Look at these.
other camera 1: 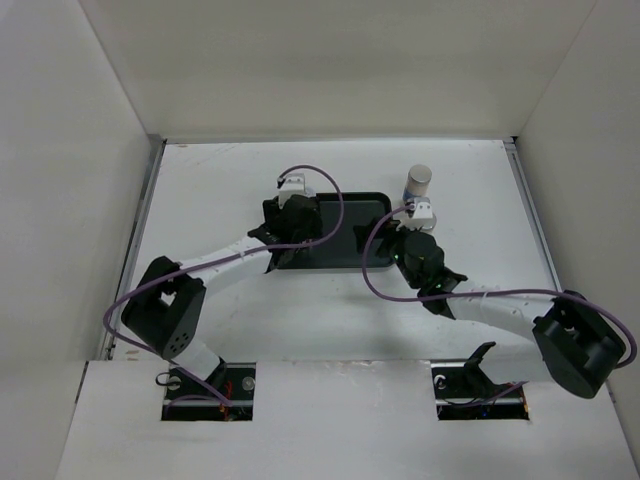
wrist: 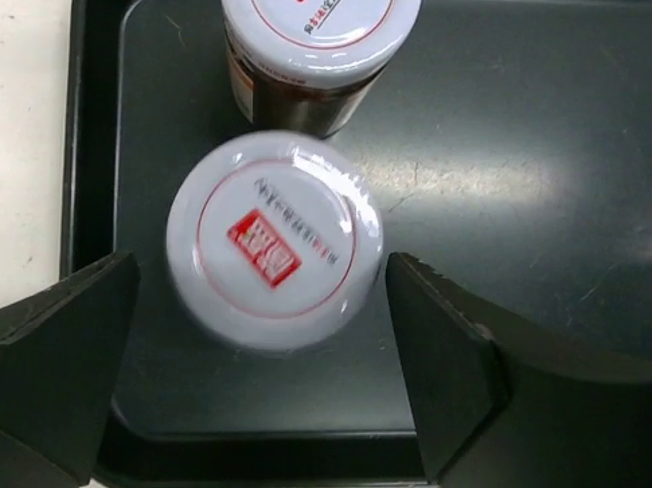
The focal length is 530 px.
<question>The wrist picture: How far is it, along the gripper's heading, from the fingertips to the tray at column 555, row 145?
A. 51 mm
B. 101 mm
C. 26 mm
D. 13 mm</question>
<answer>B</answer>
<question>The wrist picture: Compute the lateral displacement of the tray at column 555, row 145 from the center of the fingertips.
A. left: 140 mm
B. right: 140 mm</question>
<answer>B</answer>
